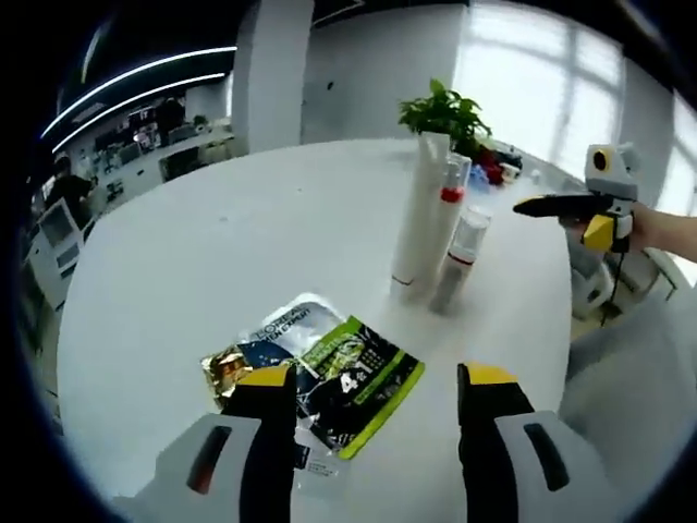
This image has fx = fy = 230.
the tall white tube at x=419, y=207 depth from viewpoint:
19.1 centimetres.
distance from the red collar at x=451, y=195 to the flat sachets at x=327, y=376:
21.4 centimetres.
which farther the red collar at x=451, y=195 or the spot at x=212, y=122:
The spot at x=212, y=122.
the desk at x=217, y=251 vs the flat sachets at x=327, y=376 nearer:
The flat sachets.
distant one of the spot at x=477, y=181, the spot at x=377, y=323:
The spot at x=477, y=181.
depth to the spot at x=304, y=147:
94.1 centimetres.
distance between the tall white tube at x=419, y=207 and the desk at x=217, y=251:
30.6 centimetres.
